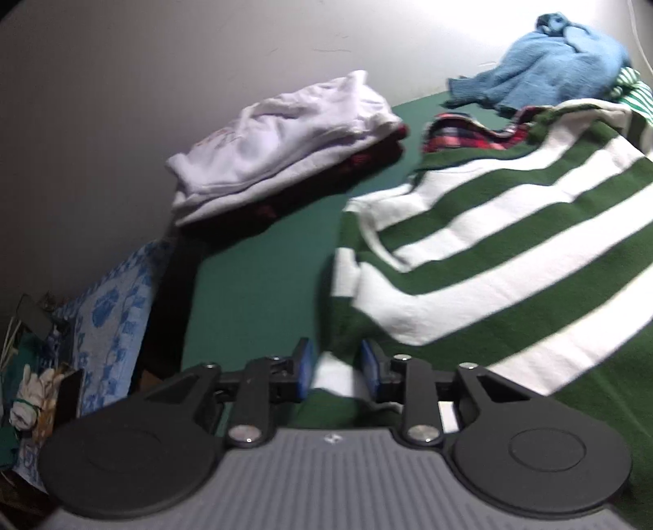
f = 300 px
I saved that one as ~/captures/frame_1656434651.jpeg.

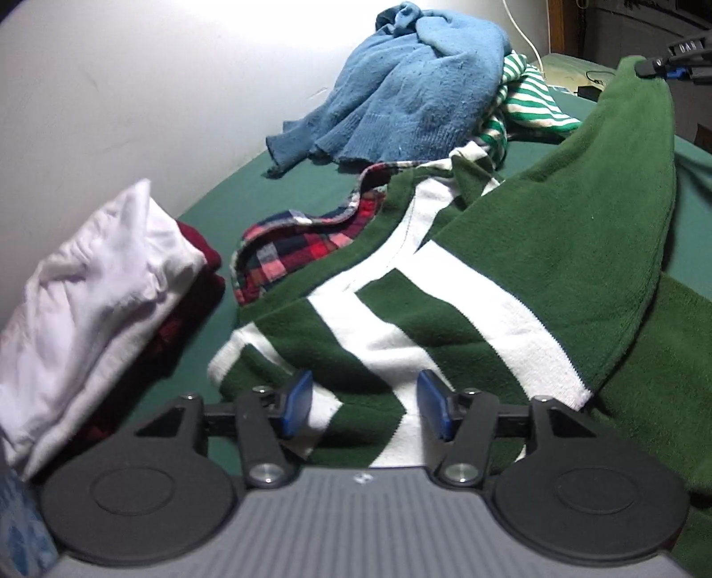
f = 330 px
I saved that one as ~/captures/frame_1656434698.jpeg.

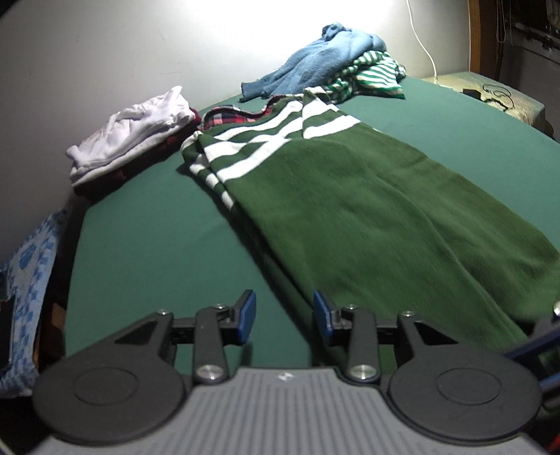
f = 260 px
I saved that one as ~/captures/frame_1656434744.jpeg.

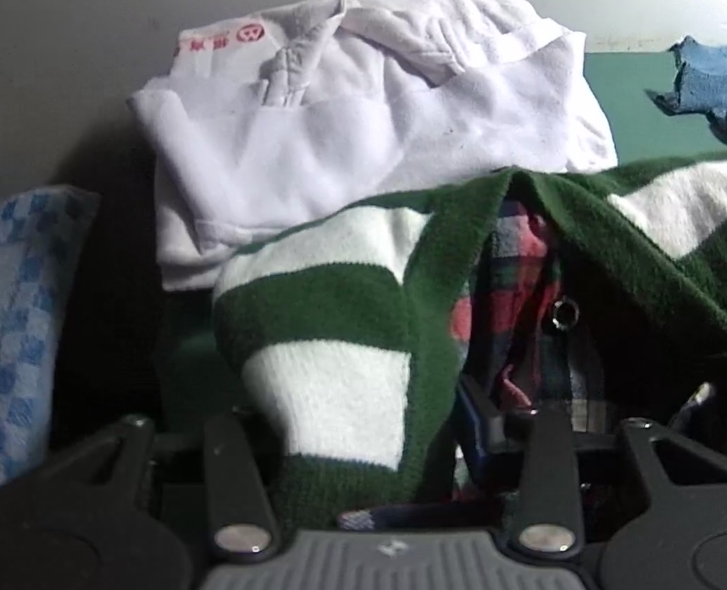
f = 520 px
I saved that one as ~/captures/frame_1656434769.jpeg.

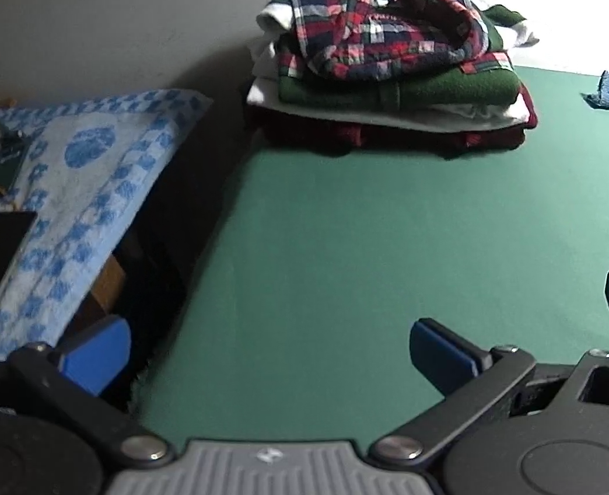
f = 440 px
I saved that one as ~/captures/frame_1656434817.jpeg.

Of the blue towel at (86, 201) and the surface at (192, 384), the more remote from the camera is the blue towel at (86, 201).
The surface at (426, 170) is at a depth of 0.379 m.
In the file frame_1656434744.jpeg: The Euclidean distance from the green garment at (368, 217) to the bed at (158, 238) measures 0.220 m.
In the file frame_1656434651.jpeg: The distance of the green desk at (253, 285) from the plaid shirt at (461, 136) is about 0.246 m.
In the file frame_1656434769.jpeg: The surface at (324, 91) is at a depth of 0.249 m.
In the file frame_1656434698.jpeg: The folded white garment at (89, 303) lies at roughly 0.181 m from the camera.
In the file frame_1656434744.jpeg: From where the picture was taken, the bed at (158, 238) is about 0.267 m away.
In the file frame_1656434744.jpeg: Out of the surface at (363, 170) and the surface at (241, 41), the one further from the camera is the surface at (241, 41).
